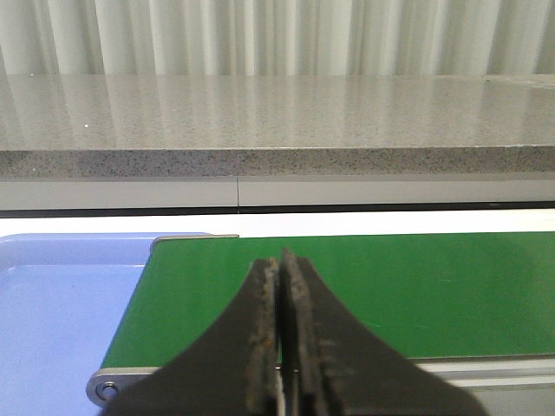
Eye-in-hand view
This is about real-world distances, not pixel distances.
<question>What distance separates the point at x=442, y=363 from the point at x=36, y=404? Reply in plain English.</question>
<answer>The segment joining the point at x=442, y=363 and the point at x=36, y=404 has a length of 28.1 cm.</answer>
<question>what is distance between the point at x=245, y=365 and the point at x=181, y=196
Reply in plain English.</question>
<answer>The point at x=245, y=365 and the point at x=181, y=196 sit about 52.7 cm from each other.</answer>
<question>Camera distance of the point at x=6, y=377? Reply in plain English.</question>
<answer>Looking through the camera, the point at x=6, y=377 is about 32.8 cm away.</answer>
<question>How far away from the viewer does the point at x=181, y=196 sit? Reply in plain English.</question>
<answer>The camera sees the point at x=181, y=196 at a depth of 57.8 cm.</answer>
